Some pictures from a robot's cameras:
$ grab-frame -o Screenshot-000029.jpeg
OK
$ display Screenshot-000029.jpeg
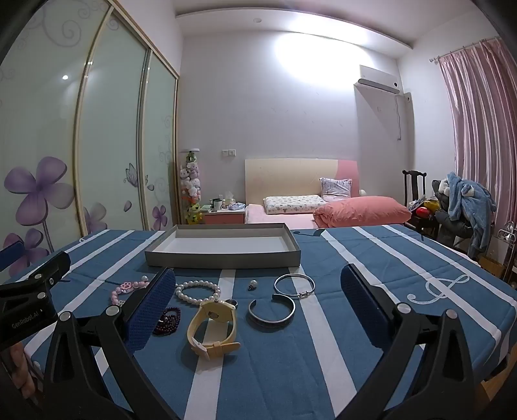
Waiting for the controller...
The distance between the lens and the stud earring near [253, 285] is 0.3m.
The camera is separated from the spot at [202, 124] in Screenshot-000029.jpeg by 2.3m.
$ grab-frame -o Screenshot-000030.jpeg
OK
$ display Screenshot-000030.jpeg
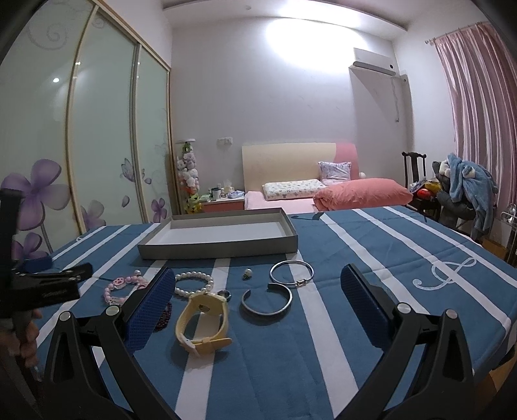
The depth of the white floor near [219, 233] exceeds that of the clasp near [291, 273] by 0.2m.
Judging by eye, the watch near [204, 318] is 0.2m from the camera.
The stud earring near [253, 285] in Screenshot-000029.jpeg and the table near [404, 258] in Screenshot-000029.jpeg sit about 0.3m from each other.
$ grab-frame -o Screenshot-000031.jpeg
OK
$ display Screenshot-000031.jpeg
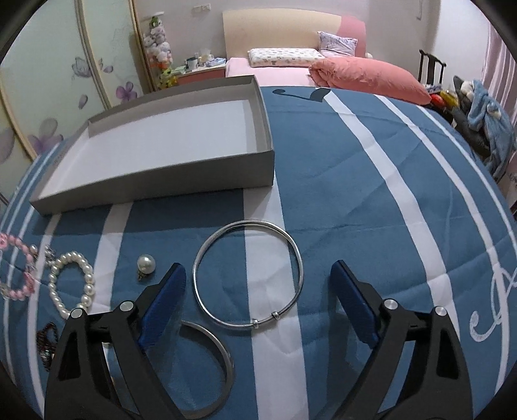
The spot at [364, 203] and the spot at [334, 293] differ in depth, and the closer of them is the spot at [334, 293].
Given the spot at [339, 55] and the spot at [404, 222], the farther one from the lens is the spot at [339, 55].
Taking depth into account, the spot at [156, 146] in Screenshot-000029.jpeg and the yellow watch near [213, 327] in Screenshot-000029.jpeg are 2.0m apart.
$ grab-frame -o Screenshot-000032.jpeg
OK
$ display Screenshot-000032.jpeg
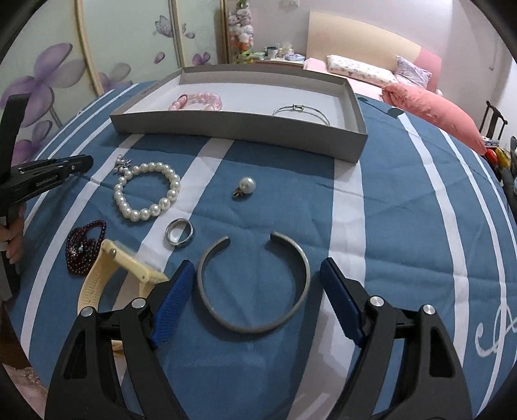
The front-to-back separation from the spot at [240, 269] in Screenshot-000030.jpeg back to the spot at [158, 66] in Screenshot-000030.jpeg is 1.3m.
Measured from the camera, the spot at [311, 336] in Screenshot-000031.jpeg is 0.1m away.
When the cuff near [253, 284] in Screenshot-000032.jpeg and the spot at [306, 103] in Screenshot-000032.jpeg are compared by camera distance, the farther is the spot at [306, 103] in Screenshot-000032.jpeg.
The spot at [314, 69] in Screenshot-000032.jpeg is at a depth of 1.3m.
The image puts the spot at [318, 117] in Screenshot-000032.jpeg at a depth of 0.2m.
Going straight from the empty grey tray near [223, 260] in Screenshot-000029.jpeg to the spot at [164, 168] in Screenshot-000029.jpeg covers 2.0m.
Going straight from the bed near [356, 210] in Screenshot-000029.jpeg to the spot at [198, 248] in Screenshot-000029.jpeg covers 1.1m.
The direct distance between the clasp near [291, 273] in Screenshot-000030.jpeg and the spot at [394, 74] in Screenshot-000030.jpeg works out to 3.4m.
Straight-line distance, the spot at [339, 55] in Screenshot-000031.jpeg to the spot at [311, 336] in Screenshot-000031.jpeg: 2.1m.
